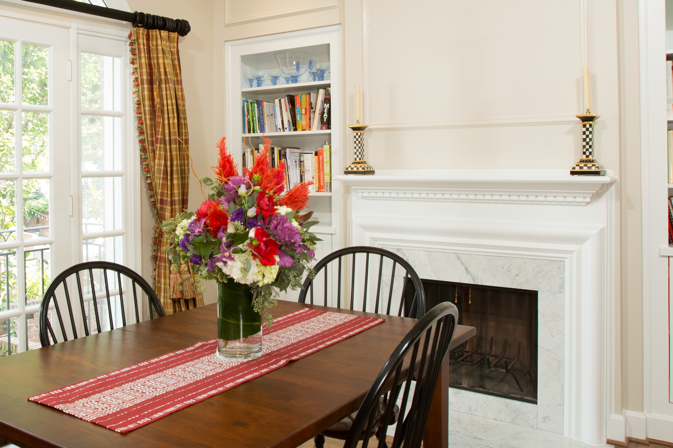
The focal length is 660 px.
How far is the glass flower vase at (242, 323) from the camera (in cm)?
191.7
